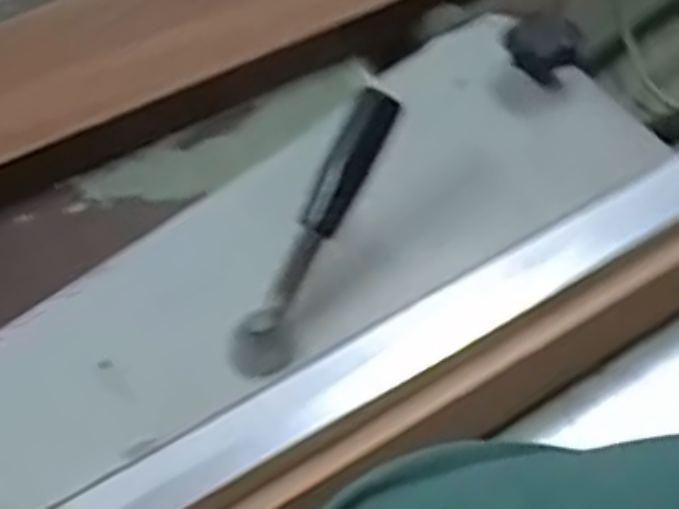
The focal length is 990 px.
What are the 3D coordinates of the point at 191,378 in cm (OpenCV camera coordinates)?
(-7.5, 6.2, 50.3)

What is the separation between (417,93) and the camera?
1.965ft

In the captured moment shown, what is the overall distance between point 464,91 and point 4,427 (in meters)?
0.325

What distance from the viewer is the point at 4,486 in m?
0.468

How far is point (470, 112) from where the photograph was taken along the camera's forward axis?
0.601 meters

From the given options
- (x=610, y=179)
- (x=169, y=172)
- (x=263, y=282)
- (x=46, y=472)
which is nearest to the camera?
(x=46, y=472)

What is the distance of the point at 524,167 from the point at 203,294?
0.670 ft

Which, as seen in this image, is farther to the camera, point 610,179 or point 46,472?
point 610,179

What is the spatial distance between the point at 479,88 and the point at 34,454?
0.332 metres

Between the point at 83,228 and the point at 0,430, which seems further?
the point at 83,228

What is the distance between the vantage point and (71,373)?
0.505 meters

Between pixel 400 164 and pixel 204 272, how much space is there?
12.9 cm

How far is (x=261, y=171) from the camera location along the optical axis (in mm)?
600

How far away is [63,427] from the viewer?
48.8cm

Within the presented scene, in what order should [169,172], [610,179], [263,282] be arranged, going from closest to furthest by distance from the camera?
1. [263,282]
2. [610,179]
3. [169,172]

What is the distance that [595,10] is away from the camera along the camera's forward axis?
5.540 ft

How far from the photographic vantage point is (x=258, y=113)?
0.685 m

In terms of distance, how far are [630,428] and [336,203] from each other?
205 mm

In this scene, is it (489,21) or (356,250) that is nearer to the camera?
(356,250)

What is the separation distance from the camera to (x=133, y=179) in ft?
2.148

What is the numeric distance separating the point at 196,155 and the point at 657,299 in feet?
1.017

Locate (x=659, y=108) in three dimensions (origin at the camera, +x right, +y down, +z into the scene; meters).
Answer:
(0.599, -0.273, 1.831)

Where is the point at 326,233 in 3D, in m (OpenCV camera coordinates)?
(-0.007, -0.011, 0.504)
